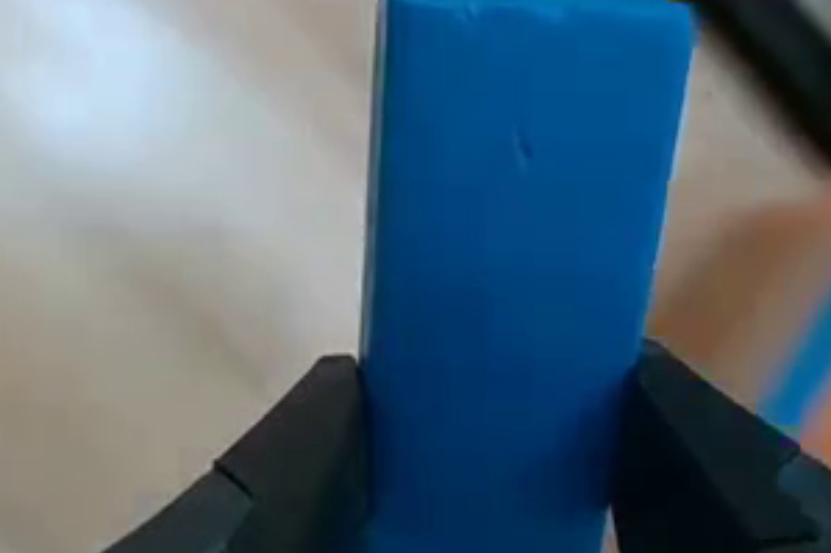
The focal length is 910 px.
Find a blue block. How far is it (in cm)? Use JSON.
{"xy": [521, 323], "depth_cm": 9.0}
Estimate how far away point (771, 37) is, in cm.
28.2
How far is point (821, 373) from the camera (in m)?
0.240
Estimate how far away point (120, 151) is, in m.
0.234
